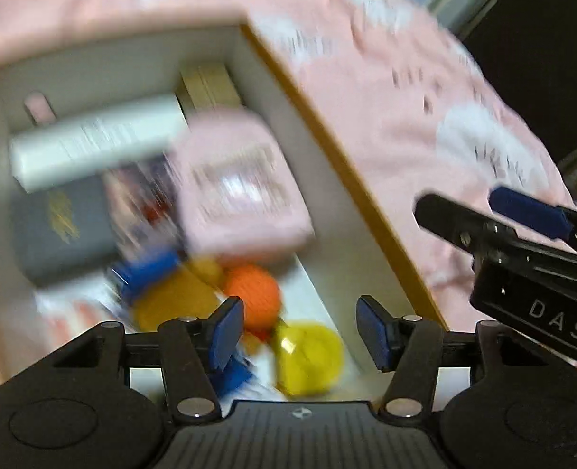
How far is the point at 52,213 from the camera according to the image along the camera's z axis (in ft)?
0.684

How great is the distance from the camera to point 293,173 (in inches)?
9.67

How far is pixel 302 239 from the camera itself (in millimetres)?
233

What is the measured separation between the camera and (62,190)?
0.219m

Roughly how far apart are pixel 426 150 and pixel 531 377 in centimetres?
30.9

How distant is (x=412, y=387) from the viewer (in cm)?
6.7

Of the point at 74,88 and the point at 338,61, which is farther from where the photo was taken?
the point at 338,61

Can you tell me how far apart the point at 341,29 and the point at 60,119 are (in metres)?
0.422

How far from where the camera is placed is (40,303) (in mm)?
197

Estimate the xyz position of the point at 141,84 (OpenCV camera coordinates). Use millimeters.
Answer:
(-120, -119, 251)

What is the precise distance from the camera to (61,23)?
0.880 feet

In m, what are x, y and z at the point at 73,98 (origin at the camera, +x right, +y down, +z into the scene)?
(-0.164, -0.100, 0.218)

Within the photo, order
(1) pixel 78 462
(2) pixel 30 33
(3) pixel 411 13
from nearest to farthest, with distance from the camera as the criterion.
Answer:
(1) pixel 78 462 < (2) pixel 30 33 < (3) pixel 411 13

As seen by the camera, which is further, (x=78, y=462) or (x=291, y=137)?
(x=291, y=137)

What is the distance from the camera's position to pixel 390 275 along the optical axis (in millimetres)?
194

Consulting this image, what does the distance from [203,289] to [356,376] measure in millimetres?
125

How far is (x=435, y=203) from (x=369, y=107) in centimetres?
18.7

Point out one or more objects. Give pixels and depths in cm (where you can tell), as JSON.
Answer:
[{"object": "box", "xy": [347, 168]}, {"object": "backpack", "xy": [243, 192], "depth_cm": 22.8}]
